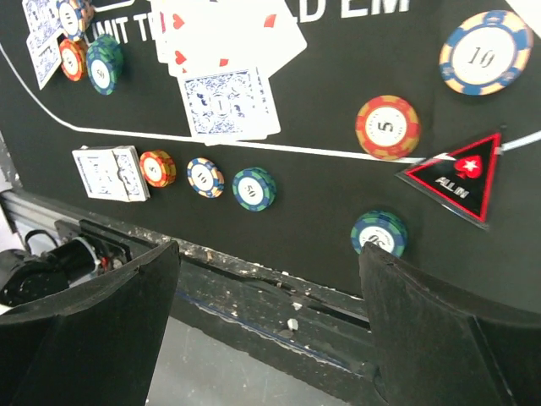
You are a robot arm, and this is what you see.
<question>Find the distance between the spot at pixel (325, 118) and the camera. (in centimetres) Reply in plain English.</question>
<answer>About 25.3 cm.</answer>
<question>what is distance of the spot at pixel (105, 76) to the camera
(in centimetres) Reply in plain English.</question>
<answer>Around 32.5 cm.</answer>
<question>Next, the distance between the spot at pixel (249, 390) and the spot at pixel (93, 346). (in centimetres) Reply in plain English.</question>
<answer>Around 46.5 cm, point to point.</answer>
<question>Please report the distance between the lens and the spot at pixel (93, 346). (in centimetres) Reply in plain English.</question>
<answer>7.8 cm.</answer>
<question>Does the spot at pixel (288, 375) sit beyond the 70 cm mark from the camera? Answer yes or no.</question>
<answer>No</answer>
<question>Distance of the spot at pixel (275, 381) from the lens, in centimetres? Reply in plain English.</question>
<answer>It's 43.4 cm away.</answer>
